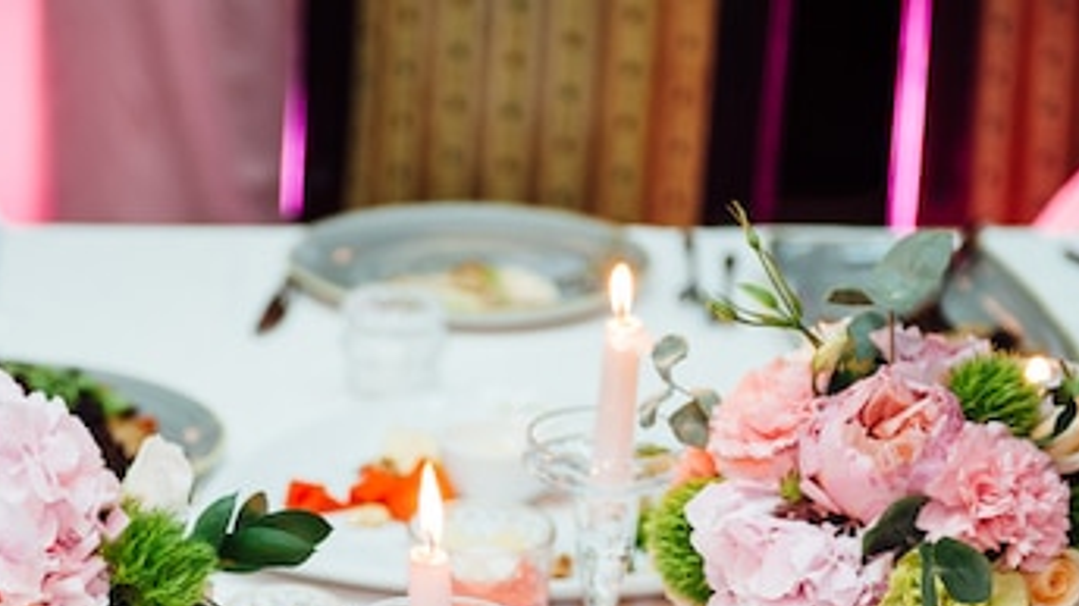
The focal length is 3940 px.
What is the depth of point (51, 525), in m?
1.710
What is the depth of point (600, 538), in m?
1.878
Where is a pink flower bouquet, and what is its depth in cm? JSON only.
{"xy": [914, 510], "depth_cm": 172.0}
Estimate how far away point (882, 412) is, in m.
1.744
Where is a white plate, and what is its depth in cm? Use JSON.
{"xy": [384, 538], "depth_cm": 211.0}
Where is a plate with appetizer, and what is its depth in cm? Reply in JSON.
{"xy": [390, 475], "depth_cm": 216.2}
